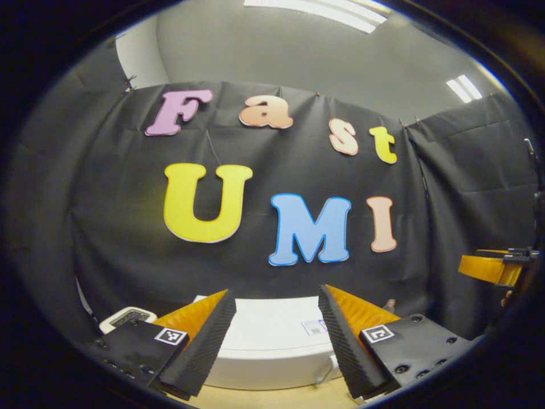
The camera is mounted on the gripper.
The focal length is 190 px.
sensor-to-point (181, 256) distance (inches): 22.4
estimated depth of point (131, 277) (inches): 19.2
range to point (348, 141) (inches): 32.4
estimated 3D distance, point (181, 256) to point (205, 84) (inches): 38.3
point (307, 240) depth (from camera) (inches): 27.9
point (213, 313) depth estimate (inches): 3.6
